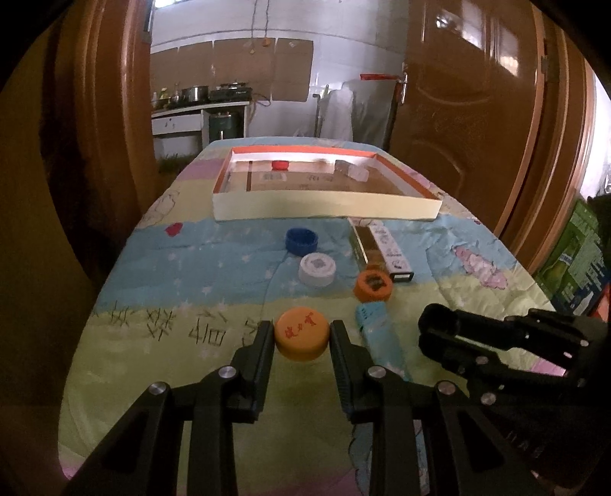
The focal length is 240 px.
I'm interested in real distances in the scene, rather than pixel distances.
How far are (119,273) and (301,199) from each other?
0.200 meters

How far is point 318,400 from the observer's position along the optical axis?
0.117 m

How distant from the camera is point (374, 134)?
1.397m

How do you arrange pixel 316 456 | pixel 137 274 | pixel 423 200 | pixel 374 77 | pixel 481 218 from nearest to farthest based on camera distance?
1. pixel 316 456
2. pixel 137 274
3. pixel 423 200
4. pixel 481 218
5. pixel 374 77

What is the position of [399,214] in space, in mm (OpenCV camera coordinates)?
(123, -66, 278)

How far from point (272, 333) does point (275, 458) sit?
69mm

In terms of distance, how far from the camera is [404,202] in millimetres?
267

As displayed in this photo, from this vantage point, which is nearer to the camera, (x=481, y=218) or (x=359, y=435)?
(x=359, y=435)

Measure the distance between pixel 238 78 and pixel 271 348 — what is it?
2.256m

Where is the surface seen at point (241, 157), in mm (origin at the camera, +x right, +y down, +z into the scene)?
(-116, -206, 399)

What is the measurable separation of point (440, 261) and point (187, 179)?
1.245 feet

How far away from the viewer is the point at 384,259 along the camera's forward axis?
0.201m

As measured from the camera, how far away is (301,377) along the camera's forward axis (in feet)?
0.415

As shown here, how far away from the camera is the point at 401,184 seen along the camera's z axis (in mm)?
365

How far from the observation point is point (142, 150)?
227 mm

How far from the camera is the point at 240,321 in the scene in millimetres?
151
